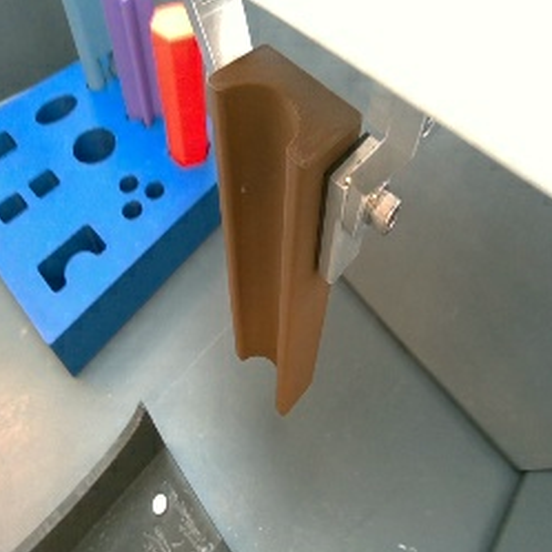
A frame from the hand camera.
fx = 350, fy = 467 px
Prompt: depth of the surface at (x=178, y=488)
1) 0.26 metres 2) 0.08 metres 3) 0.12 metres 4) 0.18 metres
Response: 1) 0.26 metres

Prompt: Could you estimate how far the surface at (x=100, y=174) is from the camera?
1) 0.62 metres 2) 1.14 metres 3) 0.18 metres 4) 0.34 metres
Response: 4) 0.34 metres

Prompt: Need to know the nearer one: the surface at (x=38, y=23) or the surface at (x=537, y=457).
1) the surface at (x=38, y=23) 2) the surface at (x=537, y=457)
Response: 2) the surface at (x=537, y=457)

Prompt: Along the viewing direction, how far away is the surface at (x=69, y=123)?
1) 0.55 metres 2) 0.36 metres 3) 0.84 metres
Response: 2) 0.36 metres

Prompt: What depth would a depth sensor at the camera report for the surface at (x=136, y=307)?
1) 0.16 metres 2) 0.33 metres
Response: 2) 0.33 metres

